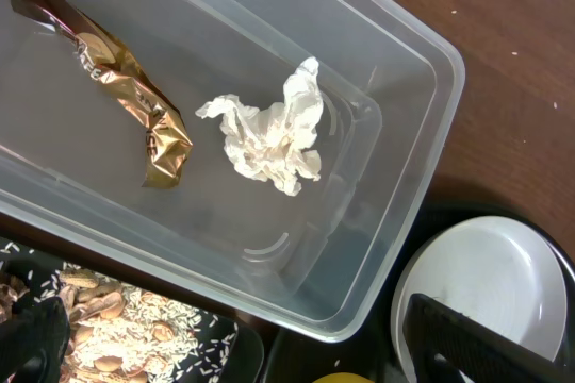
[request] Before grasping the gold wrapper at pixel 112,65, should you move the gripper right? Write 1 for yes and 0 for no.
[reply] 0
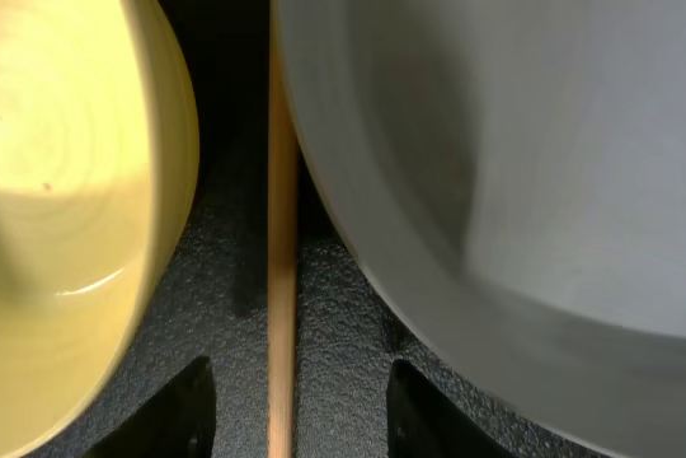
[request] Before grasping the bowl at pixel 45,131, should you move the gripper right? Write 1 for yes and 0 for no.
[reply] 0
